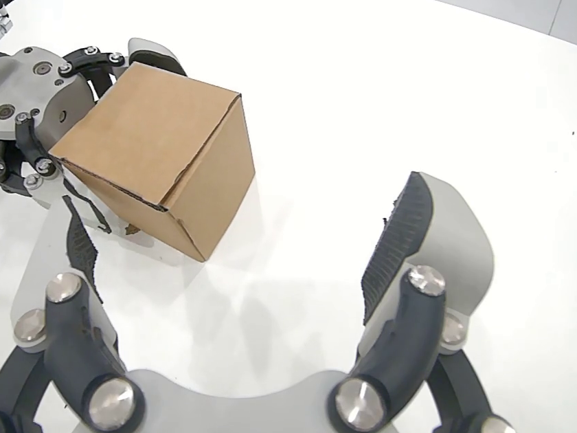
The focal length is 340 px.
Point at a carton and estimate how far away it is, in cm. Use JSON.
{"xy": [165, 152], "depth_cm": 17.4}
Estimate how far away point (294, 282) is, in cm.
21.3
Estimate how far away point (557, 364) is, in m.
0.170
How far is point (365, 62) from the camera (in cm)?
30.1
